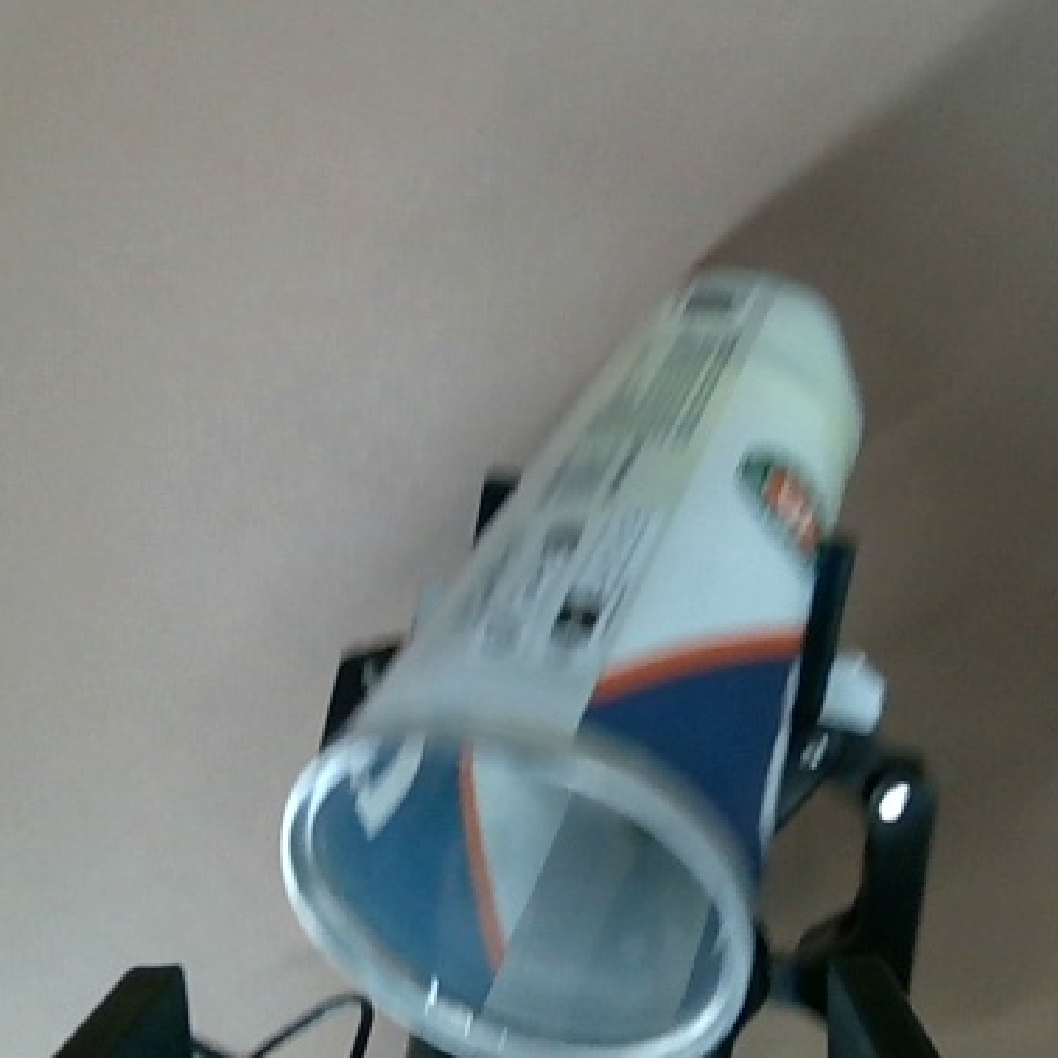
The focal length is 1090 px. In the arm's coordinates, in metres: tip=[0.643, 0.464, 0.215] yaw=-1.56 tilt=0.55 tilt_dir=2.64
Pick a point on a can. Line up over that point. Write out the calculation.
Can: pixel (530, 832)
Where the gripper would land: (547, 890)
Gap right in the image ≈ -0.004 m
Gap up in the image ≈ 0.007 m
Image right, in the arm's axes = (cos(yaw), sin(yaw)) = (cos(-1.56), sin(-1.56)) = (0.011, -1.000)
Image up, in the arm's axes = (-sin(yaw), cos(yaw)) = (1.000, 0.011)
Move = gap right * image right + gap up * image up = -0.004 * (0.011, -1.000) + 0.007 * (1.000, 0.011) = (0.007, 0.004) m
New position = tip + move = (0.643, 0.464) + (0.007, 0.004) = (0.650, 0.468) m
Distance to move = sqrt(0.007^2 + 0.004^2) = 0.008 m
Lined up before the move (within 0.02 m)? 0.008 < 0.02, so yes
